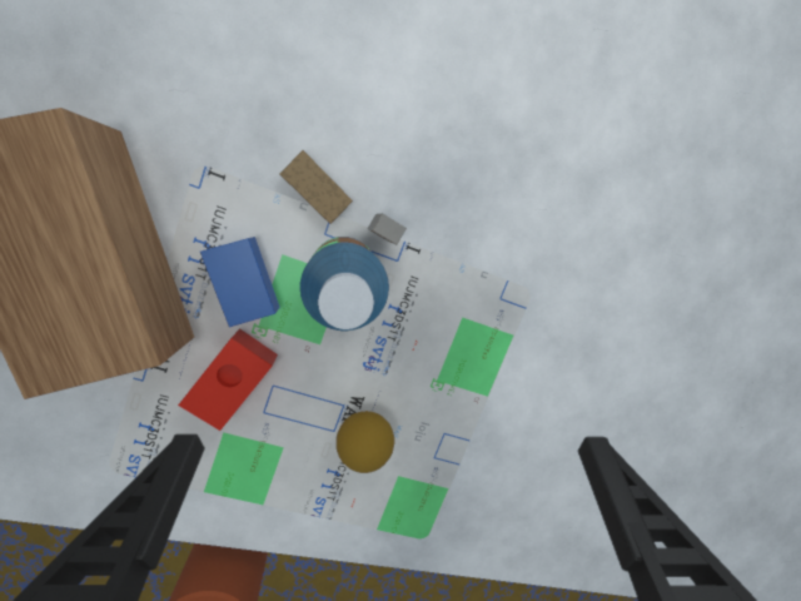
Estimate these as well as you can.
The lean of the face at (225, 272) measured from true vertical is 90°.
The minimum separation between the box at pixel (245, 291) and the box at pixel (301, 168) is 55 millimetres.
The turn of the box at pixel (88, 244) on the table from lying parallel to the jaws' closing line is 77°.
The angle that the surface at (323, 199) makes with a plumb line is 90°.
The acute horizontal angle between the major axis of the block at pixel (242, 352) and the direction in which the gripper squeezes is 51°.
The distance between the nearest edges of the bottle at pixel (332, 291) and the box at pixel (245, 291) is 37 millimetres.
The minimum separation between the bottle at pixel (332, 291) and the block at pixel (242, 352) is 73 millimetres.
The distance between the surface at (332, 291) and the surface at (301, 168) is 167 millimetres.
